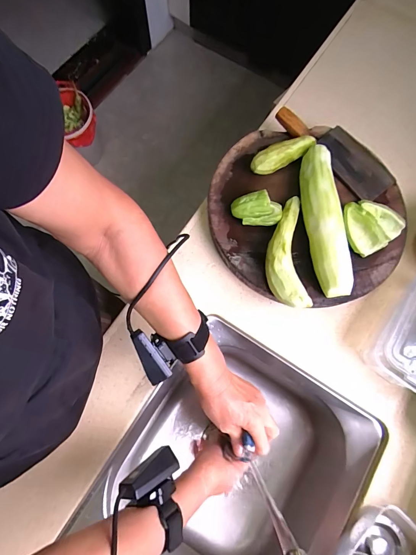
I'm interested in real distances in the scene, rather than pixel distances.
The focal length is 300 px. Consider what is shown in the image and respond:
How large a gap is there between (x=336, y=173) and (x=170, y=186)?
1130 mm

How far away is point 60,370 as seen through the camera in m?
0.363

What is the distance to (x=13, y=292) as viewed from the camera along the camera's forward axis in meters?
0.212

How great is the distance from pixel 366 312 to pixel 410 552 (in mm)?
360

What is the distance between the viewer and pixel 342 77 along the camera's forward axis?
0.893 m

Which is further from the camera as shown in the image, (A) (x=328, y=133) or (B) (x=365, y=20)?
(B) (x=365, y=20)

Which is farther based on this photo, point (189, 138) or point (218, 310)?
point (189, 138)

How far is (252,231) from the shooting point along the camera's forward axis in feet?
1.827

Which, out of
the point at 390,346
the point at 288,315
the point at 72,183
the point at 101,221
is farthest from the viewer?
the point at 288,315

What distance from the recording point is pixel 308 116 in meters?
0.865

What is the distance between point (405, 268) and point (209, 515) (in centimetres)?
63.5

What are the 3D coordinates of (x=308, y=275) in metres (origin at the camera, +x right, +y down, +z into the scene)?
(0.179, -0.004, 0.539)

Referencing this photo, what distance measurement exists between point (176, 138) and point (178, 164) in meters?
0.180

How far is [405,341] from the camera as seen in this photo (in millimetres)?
478

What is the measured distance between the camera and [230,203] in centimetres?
56.5

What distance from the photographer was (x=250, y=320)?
0.554 m

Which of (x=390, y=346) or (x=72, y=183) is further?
(x=390, y=346)

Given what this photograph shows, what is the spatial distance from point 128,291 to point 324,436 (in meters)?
0.471

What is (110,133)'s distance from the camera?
1.542 m

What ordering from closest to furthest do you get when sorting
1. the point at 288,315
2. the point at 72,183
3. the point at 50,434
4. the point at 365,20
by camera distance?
the point at 72,183, the point at 50,434, the point at 288,315, the point at 365,20

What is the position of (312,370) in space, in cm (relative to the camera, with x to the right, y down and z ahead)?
(18.3, 16.3, 53.4)

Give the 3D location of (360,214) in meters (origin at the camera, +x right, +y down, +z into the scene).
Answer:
(0.273, -0.112, 0.543)

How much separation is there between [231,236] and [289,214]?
0.108m
